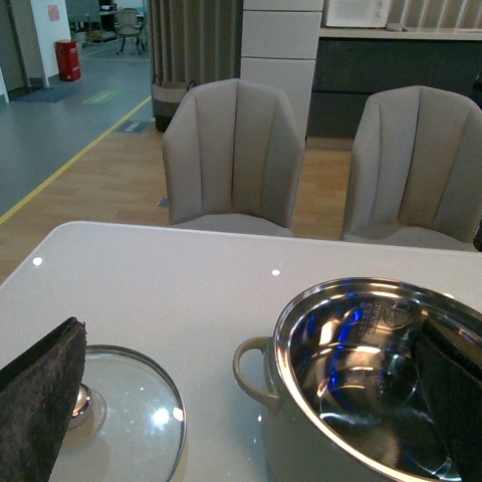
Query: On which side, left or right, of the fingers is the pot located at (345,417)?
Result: right
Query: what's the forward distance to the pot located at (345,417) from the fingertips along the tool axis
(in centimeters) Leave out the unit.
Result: 20
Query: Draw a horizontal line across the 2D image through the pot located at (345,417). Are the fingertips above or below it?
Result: above
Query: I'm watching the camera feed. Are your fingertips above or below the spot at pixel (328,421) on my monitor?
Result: above
